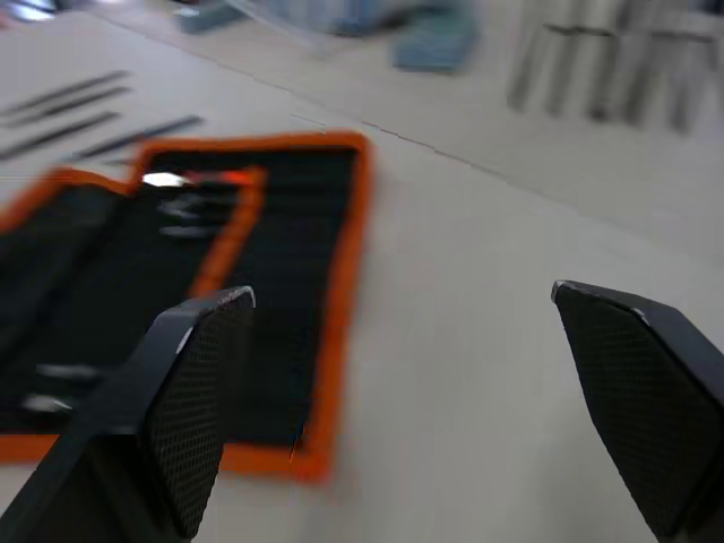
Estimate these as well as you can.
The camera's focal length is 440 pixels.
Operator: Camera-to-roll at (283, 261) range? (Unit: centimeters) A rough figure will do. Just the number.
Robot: 22
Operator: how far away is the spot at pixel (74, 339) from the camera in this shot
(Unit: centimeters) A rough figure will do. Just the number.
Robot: 20
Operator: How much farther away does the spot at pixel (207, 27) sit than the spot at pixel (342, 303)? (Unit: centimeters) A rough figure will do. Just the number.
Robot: 36
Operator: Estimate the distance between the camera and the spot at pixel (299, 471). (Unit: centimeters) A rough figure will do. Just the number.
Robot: 15
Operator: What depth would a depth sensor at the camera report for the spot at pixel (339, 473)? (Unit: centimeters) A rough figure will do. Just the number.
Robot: 15
